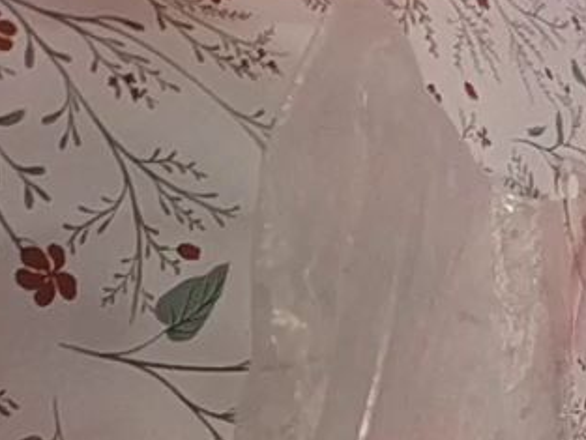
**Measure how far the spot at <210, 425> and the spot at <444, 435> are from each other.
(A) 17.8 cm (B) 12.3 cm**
B

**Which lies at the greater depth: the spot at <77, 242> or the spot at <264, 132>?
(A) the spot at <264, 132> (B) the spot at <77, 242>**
A

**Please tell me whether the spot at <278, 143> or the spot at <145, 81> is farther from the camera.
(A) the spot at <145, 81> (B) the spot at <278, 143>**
B

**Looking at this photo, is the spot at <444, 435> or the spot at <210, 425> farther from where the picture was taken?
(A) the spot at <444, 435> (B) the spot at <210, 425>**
A

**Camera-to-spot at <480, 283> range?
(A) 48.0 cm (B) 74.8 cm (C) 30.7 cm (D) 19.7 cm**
C

